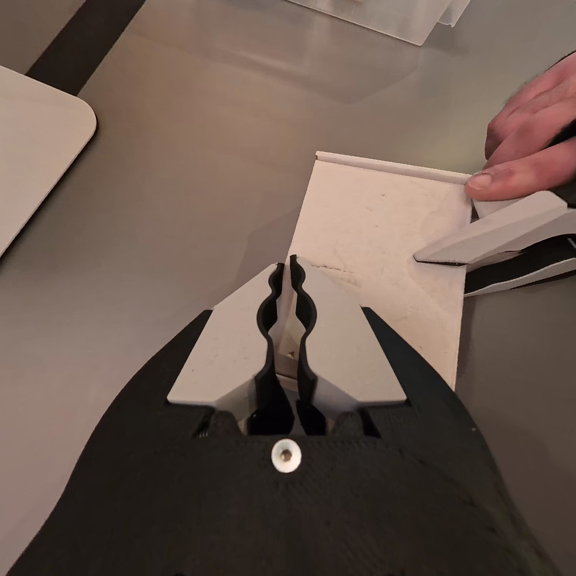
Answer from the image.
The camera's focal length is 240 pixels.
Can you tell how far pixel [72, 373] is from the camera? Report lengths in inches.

About 7 in.

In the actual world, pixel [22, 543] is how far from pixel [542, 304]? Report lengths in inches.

About 17 in.

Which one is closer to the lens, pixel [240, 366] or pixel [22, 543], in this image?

Pixel [240, 366].

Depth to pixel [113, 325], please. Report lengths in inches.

About 7 in.

